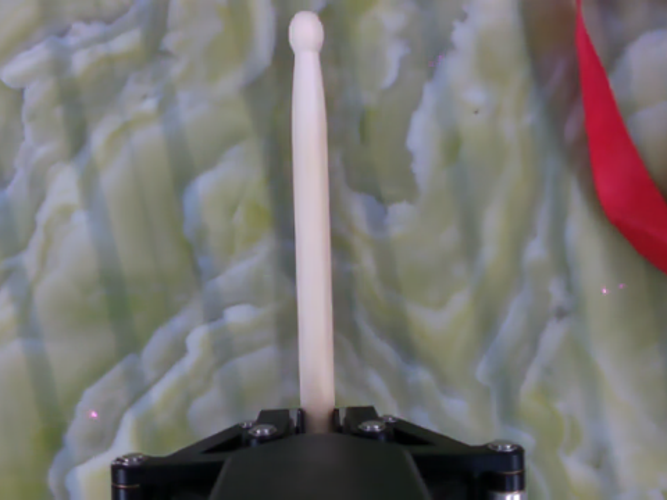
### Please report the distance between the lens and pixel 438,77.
Its depth is about 0.27 m.

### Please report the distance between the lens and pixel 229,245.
Its depth is about 0.27 m.

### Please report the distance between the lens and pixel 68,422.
Its depth is about 0.27 m.

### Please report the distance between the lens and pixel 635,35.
Its depth is about 0.28 m.

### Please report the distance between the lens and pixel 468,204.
Its depth is about 0.28 m.

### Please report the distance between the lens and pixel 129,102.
Its depth is about 0.27 m.

